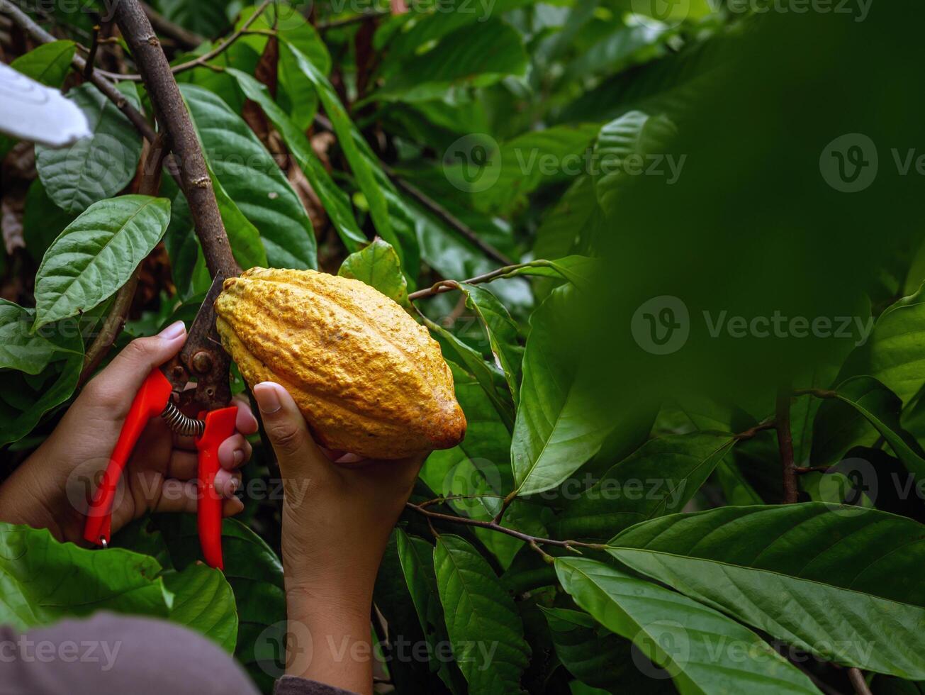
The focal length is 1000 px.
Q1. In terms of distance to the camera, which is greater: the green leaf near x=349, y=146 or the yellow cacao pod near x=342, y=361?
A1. the green leaf

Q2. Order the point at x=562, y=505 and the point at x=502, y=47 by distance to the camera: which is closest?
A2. the point at x=562, y=505

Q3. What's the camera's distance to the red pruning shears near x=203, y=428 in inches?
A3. 25.2 inches

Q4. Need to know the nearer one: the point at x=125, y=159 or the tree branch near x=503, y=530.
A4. the tree branch near x=503, y=530

